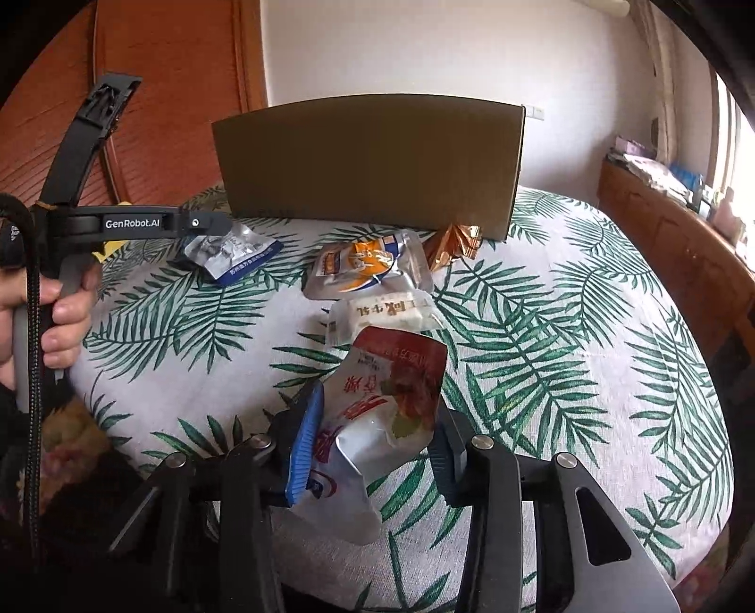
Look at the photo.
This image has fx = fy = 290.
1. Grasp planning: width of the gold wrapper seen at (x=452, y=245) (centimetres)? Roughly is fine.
2 centimetres
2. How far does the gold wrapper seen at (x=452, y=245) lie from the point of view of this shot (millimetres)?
191 millimetres
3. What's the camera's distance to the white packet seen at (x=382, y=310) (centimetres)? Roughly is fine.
15 centimetres
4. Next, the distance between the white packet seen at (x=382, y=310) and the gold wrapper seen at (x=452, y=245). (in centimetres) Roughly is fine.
8 centimetres
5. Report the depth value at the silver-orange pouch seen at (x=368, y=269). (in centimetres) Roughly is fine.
19 centimetres
